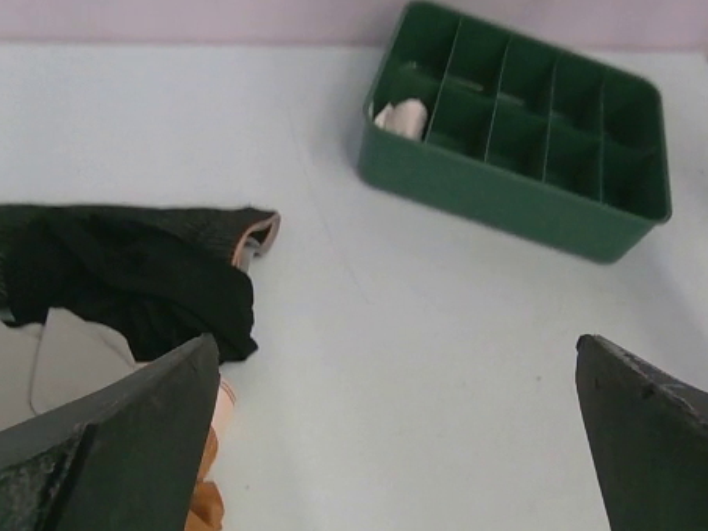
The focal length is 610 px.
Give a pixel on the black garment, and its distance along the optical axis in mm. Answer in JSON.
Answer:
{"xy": [118, 267], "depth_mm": 452}

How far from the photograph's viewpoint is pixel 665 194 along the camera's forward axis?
0.566m

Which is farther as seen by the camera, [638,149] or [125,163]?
[638,149]

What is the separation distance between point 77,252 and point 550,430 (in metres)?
0.394

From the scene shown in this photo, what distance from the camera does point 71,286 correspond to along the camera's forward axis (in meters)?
0.453

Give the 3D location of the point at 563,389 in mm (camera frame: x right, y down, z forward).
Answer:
(184, 109, 522)

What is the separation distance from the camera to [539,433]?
494mm

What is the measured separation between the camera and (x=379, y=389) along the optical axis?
493 mm

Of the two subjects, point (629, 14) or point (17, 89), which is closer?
point (17, 89)

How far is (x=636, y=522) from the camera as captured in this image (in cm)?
10.6

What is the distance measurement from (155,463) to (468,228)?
52.2 cm

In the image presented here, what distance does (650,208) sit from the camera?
579 millimetres

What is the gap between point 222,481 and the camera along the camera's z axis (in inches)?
17.07

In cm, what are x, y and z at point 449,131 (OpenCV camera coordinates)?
(10.2, -14.2, 64.4)

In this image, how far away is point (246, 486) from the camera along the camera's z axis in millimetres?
434

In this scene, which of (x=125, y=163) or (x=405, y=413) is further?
(x=125, y=163)

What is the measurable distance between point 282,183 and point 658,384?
0.521 metres

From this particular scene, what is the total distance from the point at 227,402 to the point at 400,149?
0.270m
